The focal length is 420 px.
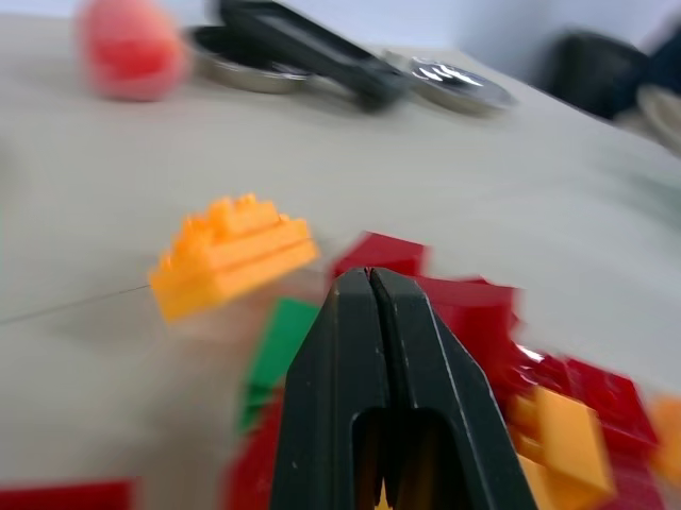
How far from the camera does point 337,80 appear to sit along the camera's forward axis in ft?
1.33

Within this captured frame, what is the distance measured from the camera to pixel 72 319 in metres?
0.15

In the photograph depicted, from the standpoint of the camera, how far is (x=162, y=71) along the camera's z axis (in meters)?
0.30

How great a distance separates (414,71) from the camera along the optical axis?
1.773 feet

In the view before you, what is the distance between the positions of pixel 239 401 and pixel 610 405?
136mm

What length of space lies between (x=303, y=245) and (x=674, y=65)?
952mm

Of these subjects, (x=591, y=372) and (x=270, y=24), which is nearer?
(x=591, y=372)

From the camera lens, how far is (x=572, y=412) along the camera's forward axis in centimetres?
13.9

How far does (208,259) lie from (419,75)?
469 mm

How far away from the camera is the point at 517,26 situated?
0.80m

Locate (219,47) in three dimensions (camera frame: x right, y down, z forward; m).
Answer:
(-0.118, -0.207, 0.410)

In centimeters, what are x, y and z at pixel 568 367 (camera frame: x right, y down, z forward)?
(9.2, 4.5, 16.7)

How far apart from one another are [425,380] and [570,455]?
99 millimetres

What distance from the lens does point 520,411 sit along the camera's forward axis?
143 mm

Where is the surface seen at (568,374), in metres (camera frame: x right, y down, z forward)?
(0.090, 0.047, 0.164)

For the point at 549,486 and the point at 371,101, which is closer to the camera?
the point at 549,486

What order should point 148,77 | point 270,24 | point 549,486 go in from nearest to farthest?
point 549,486 < point 148,77 < point 270,24

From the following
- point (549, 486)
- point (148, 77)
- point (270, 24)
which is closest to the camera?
point (549, 486)

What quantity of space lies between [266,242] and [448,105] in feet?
1.38

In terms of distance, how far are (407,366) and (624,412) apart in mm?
139

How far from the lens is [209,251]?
0.483 ft

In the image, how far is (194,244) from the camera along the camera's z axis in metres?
0.15

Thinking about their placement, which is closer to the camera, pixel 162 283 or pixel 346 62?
pixel 162 283
